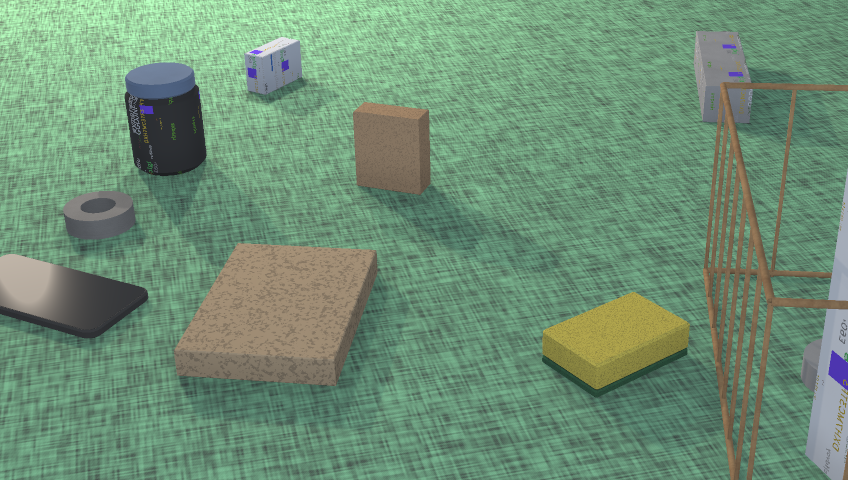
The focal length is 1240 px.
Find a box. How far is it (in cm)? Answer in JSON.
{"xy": [273, 65], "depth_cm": 143.0}
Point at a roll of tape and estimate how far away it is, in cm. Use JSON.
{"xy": [99, 215], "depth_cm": 112.2}
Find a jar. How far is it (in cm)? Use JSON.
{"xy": [165, 118], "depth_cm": 120.6}
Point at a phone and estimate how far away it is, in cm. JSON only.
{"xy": [64, 296], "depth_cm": 101.5}
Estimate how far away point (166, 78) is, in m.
1.208
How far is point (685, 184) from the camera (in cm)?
119.4
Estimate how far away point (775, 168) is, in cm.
122.1
